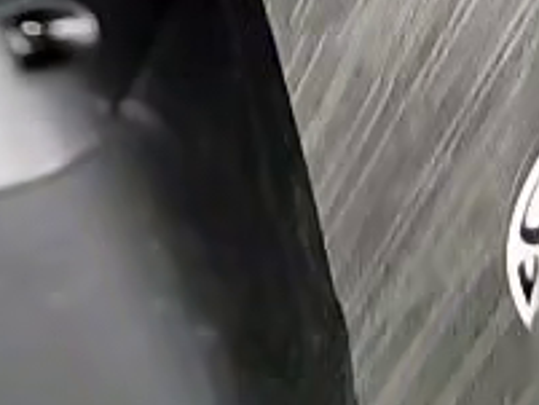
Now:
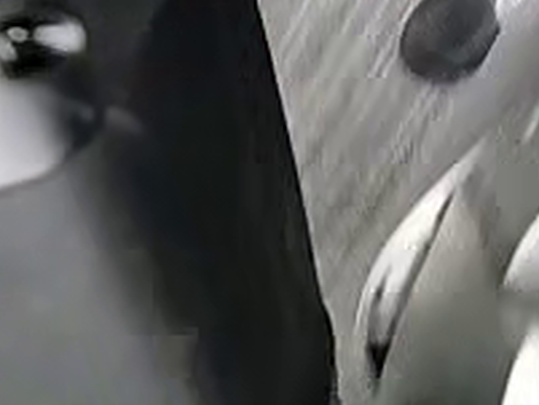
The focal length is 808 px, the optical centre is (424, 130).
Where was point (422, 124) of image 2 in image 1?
[532, 23]
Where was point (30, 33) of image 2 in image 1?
on the gripper
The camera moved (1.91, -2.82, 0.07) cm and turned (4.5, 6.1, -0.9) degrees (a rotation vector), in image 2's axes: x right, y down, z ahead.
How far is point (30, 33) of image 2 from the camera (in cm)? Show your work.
Match in image 1: it moves with the camera, so can't triangulate
Depth ~ 4.4 cm
